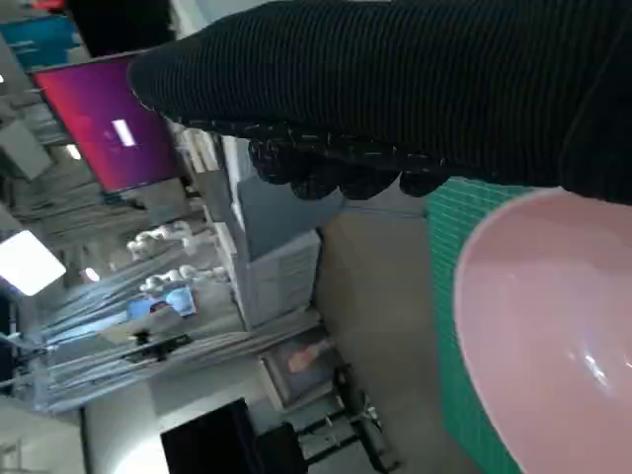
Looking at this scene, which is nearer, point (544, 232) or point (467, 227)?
point (544, 232)

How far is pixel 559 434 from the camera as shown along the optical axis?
0.24 metres

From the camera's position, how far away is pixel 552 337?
0.828ft

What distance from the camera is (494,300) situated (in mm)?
256

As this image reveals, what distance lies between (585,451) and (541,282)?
9.7cm

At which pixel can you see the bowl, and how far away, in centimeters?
(543, 326), 25.3 centimeters

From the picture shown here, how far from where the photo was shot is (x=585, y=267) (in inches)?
8.90

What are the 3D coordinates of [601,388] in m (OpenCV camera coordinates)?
(0.171, 0.091, 0.236)

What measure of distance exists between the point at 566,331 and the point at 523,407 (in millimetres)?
55

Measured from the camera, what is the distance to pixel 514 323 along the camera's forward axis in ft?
0.85

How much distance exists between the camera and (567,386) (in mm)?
246

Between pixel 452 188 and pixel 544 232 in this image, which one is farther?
pixel 452 188

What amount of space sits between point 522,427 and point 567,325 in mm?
69

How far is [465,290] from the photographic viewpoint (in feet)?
0.83

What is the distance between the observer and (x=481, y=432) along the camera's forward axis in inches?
18.08

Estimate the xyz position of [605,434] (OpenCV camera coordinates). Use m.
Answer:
(0.165, 0.112, 0.225)

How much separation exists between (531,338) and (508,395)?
1.58 inches
